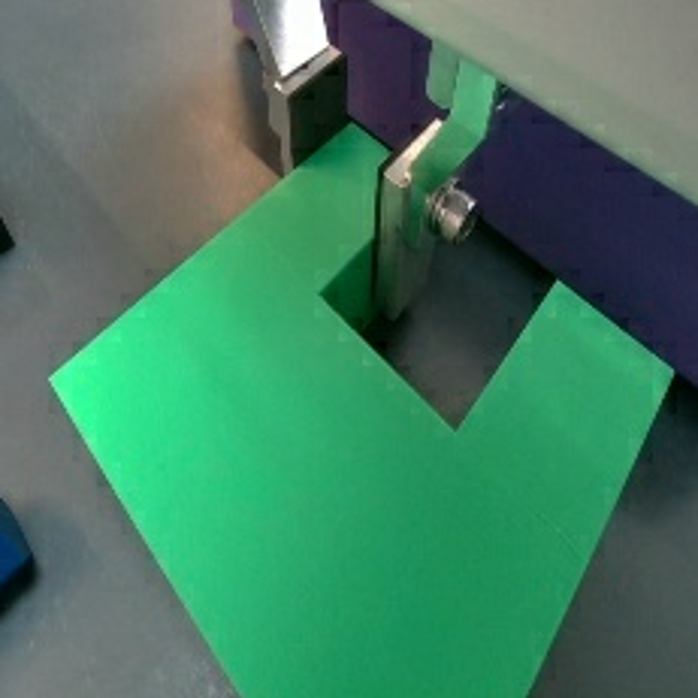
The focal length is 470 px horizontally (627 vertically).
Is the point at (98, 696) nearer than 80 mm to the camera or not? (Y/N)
N.
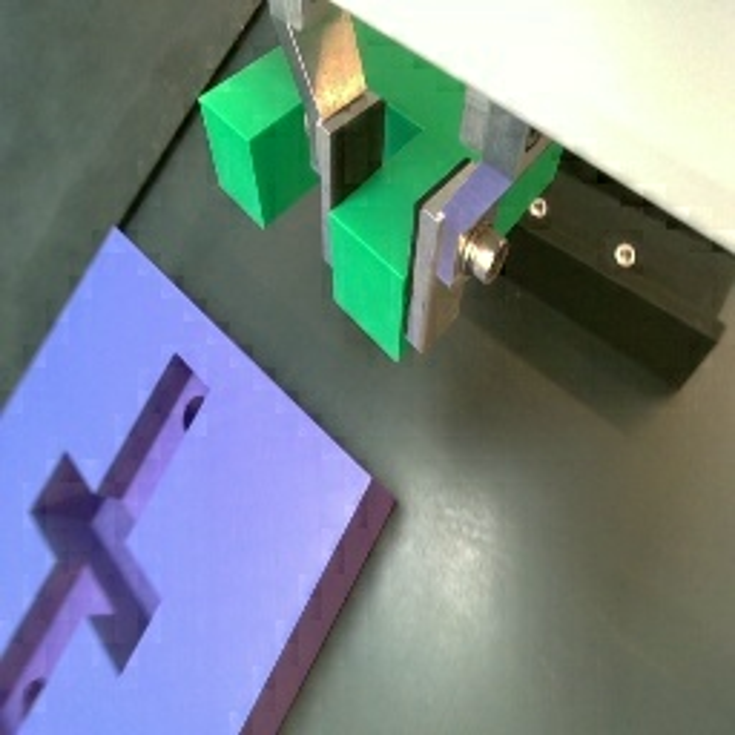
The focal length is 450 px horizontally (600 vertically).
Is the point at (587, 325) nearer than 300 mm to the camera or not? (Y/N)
Y.
